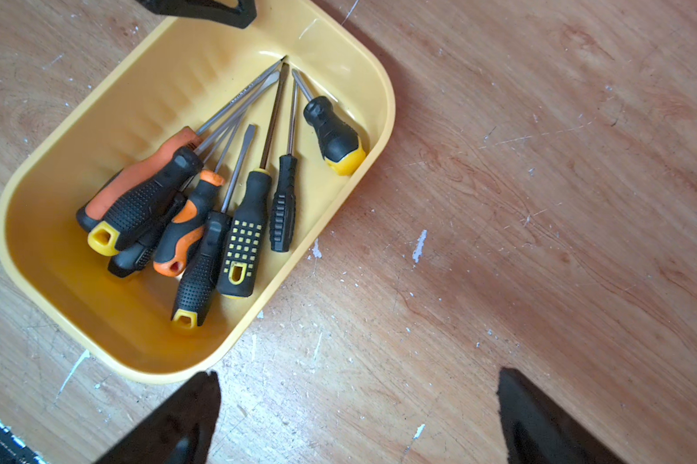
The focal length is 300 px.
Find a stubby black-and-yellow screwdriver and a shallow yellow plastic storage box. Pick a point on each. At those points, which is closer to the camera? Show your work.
Stubby black-and-yellow screwdriver: pixel (335, 138), depth ≈ 24.0 cm
Shallow yellow plastic storage box: pixel (137, 83), depth ≈ 21.2 cm
Depths: 21.2 < 24.0
Closer to the camera: shallow yellow plastic storage box
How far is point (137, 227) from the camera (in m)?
0.208
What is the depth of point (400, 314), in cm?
25.3
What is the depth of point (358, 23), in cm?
28.4
